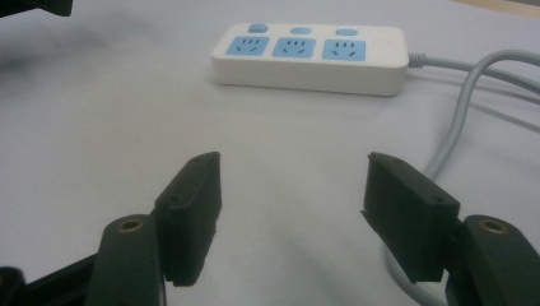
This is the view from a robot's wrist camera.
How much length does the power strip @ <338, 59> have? Around 16.3 cm
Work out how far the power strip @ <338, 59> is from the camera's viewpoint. Around 22.3 cm
